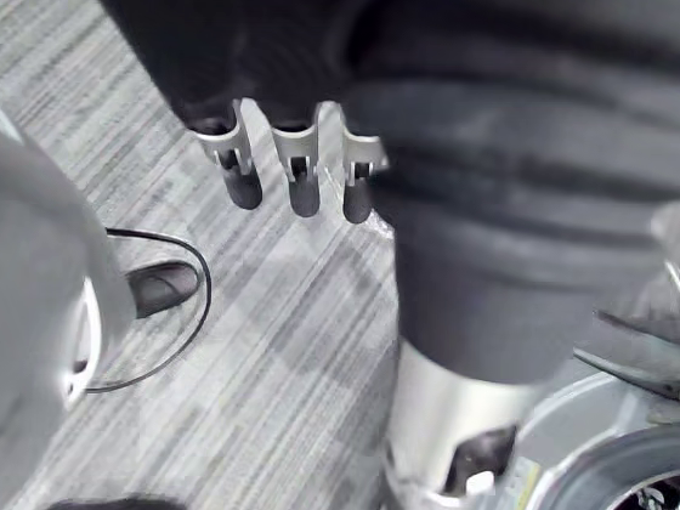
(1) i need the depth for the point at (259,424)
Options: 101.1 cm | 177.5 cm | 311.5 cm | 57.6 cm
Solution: 57.6 cm
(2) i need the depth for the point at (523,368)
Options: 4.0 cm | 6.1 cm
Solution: 6.1 cm
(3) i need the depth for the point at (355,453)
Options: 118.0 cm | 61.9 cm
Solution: 61.9 cm
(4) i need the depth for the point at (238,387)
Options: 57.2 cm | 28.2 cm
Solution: 57.2 cm
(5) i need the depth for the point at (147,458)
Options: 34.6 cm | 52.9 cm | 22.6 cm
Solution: 52.9 cm
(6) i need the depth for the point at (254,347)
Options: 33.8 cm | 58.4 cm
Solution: 58.4 cm
